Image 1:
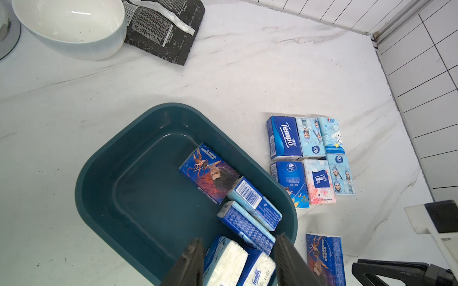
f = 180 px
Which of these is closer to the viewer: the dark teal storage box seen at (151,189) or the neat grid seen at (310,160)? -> dark teal storage box
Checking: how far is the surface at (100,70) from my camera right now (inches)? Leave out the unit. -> 11.2
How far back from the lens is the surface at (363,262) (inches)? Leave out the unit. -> 9.9
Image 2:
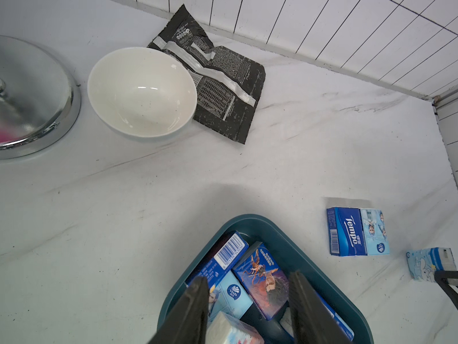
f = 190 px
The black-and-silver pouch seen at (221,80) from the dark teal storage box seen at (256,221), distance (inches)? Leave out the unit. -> 8.6
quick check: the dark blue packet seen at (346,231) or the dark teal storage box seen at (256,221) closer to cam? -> dark teal storage box
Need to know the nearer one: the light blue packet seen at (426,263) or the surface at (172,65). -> surface at (172,65)
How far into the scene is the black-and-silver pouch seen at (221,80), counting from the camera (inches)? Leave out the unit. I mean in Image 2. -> 12.4
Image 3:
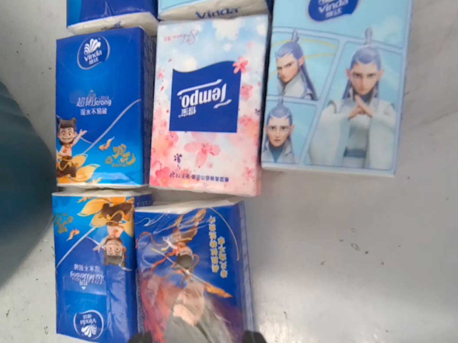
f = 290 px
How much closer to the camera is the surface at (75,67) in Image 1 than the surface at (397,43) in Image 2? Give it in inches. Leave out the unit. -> 5.4
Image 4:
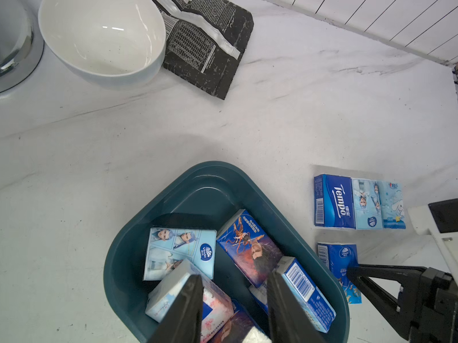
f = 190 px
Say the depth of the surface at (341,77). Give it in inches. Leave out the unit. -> 14.4
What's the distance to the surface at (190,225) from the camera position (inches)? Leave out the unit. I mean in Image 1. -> 9.9
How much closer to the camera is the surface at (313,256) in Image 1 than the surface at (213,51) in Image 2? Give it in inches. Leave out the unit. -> 2.3
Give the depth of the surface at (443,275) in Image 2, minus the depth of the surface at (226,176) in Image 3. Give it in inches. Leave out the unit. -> 4.3
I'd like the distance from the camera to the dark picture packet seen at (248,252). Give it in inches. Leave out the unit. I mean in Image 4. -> 8.9
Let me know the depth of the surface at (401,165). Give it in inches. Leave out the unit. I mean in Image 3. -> 5.6
